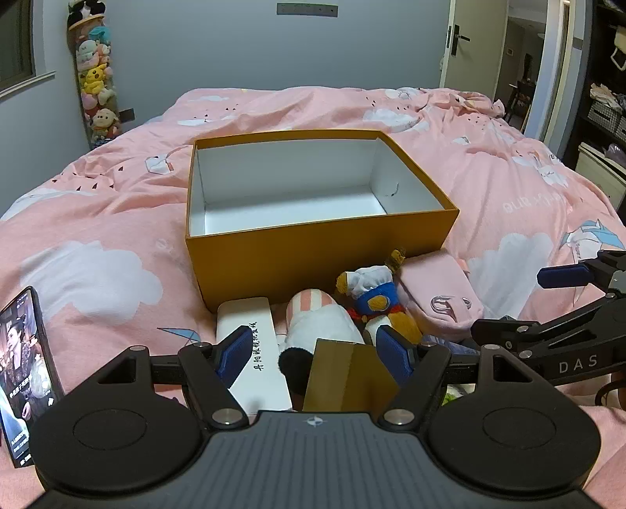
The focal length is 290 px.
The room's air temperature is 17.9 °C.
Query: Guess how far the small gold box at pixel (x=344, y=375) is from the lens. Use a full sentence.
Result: The small gold box at pixel (x=344, y=375) appears at a camera distance of 170 mm.
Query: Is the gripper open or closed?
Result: The gripper in front is open, with its two blue-tipped jaws spread apart.
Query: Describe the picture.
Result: A black gripper with blue-tipped jaws faces a bed with pink cloud-patterned bedding, where an open box sits behind plush toys, a pouch and smaller boxes, with a lit phone at the left and another gripper arm at the right.
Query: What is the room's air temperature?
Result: 17.9 °C
